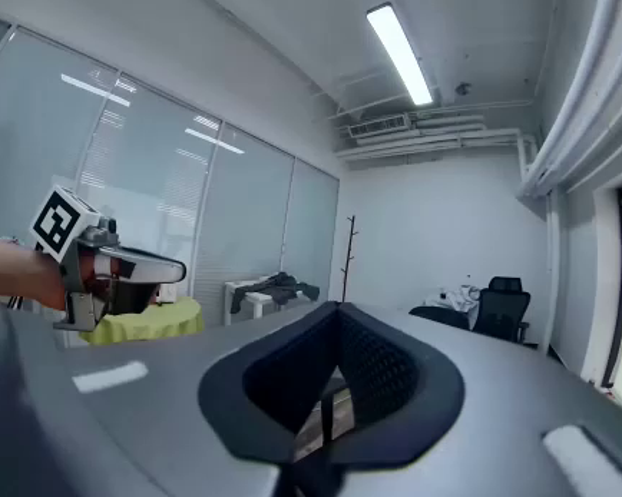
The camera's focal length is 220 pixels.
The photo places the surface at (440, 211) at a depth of 8.5ft.
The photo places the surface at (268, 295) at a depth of 6.4ft.
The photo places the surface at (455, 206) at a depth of 8.1ft.
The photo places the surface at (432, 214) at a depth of 8.8ft.
